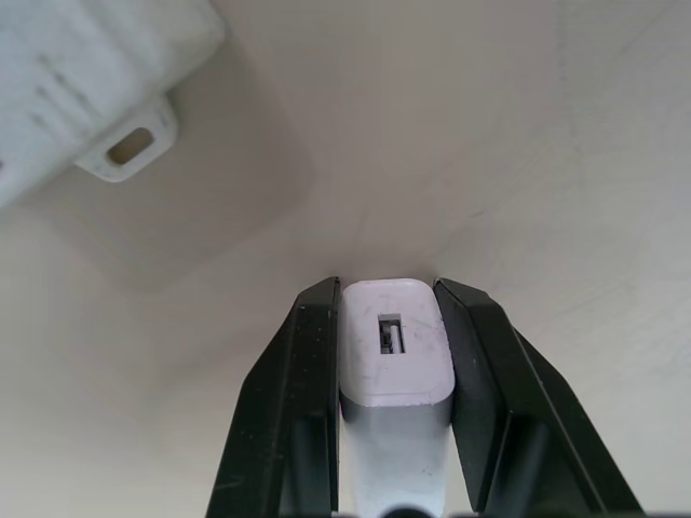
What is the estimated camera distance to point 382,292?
0.327ft

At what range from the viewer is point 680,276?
0.344ft

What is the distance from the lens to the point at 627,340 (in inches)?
4.61

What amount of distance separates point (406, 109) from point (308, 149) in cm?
2.0

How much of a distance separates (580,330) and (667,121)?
0.056 m

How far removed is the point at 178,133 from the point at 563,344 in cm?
10.9

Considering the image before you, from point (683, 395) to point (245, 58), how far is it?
15.7 cm

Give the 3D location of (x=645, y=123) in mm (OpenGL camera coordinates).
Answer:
(60, 28, -84)

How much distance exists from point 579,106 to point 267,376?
77 mm

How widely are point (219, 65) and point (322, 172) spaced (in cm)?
2.7

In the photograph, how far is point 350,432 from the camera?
8.4cm

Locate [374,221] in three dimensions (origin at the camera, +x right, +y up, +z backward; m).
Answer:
(0.006, 0.009, -0.093)

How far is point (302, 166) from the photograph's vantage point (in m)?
0.086

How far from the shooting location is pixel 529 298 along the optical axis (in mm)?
107

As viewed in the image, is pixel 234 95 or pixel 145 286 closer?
pixel 234 95

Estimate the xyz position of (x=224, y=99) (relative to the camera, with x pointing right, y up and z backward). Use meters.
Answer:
(-0.022, 0.029, -0.077)

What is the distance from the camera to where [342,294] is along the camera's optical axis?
3.98 inches

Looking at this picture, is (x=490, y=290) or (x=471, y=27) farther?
(x=490, y=290)

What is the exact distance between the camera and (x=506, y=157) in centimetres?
8.7

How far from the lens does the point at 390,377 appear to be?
0.080m
